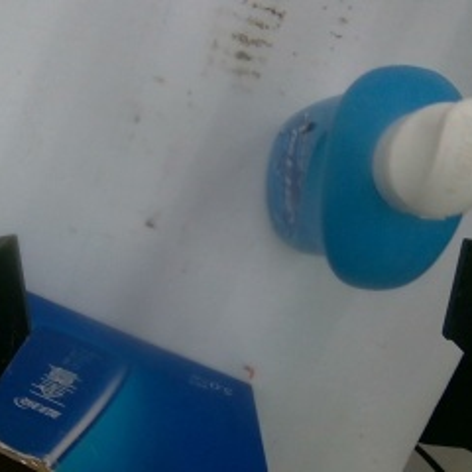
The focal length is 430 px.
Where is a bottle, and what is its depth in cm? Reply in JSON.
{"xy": [384, 162], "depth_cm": 12.8}
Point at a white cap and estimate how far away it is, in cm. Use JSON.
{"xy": [437, 152], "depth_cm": 11.5}
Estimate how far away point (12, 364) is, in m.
0.22
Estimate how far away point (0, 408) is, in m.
0.19
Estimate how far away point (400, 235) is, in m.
0.15
